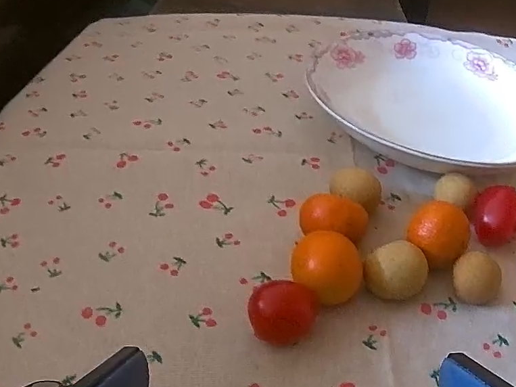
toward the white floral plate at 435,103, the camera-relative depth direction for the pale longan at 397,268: farther
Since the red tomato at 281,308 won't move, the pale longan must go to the left in the image to meet it.
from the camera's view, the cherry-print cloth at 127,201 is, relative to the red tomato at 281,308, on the left.
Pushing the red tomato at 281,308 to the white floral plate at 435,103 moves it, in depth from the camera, farther
